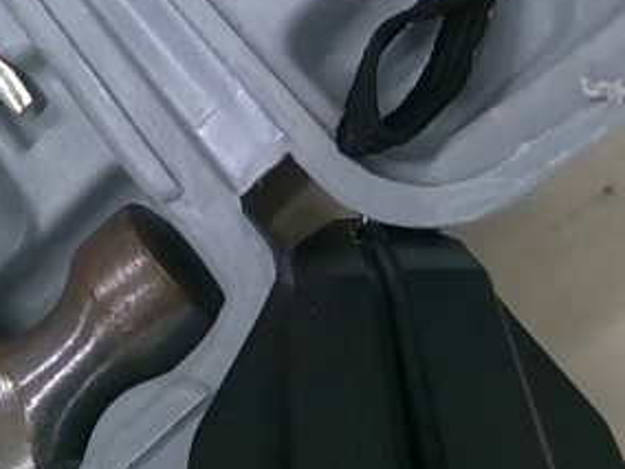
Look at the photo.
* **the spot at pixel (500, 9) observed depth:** 9.9 centimetres.
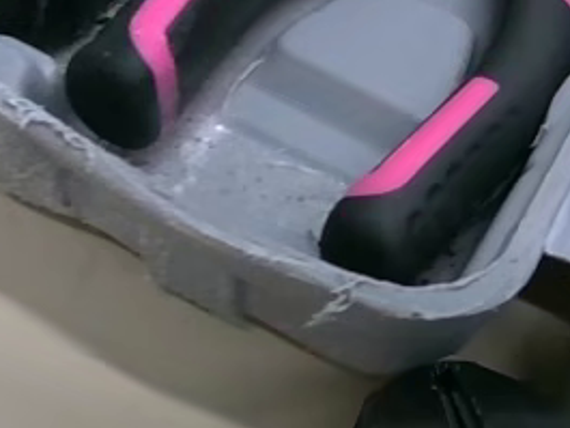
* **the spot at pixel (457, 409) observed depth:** 8.2 centimetres.
